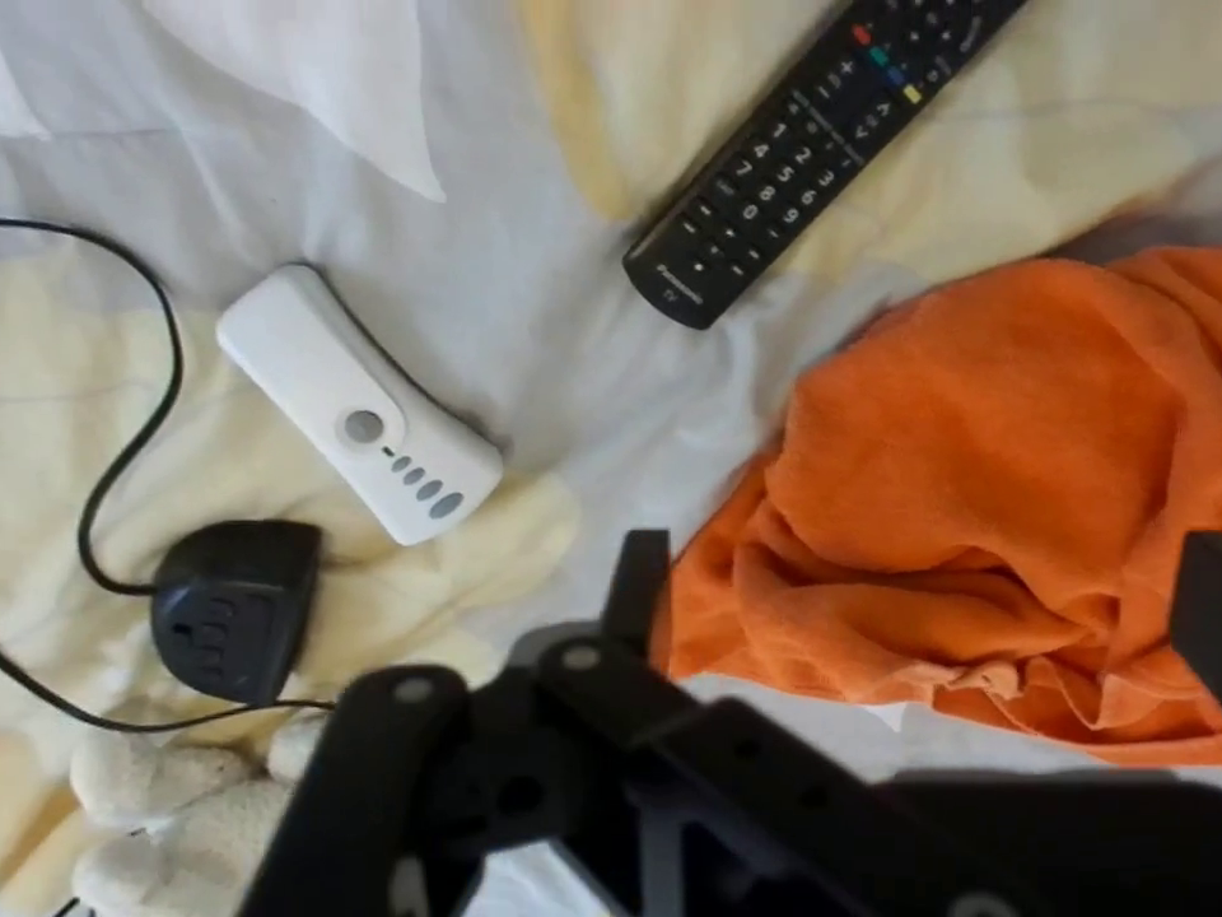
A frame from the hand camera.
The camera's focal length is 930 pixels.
Prompt: which way does the black TV remote at [807, 166] need to move to get to the white remote at [358, 401]? left or right?
Response: left

Prompt: right or left: to end up in the horizontal centre of the frame, which way does the crumpled orange cloth at [985, 432] move?
Response: left

Prompt: Is the white remote at [358, 401] more than 1 inch wide? Return a boolean.
Response: true

Prompt: The direction from the crumpled orange cloth at [985, 432] to the black TV remote at [807, 166] in the image: down or up?
Response: up

Prompt: Given the white remote at [358, 401], is the black TV remote at [807, 166] down or up from it in the picture?
Response: up

